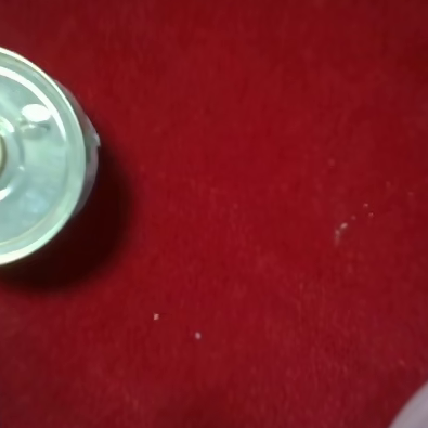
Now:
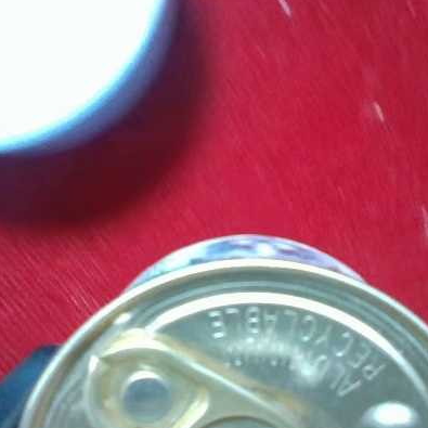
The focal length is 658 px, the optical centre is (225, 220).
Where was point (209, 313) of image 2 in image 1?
moved
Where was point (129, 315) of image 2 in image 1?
moved
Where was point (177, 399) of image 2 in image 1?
moved
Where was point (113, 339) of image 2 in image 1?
moved
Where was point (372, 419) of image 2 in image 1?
moved
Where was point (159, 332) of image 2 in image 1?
moved
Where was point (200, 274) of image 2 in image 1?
moved
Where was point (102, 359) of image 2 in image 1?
moved
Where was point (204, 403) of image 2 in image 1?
moved
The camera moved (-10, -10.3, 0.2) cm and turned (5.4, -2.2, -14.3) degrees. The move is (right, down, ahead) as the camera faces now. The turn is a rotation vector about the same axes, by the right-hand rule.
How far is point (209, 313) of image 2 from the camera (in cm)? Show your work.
In image 1: it moved, so can't triangulate
Depth ≈ 8.9 cm
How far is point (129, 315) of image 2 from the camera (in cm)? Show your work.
In image 1: it moved, so can't triangulate
Depth ≈ 8.8 cm
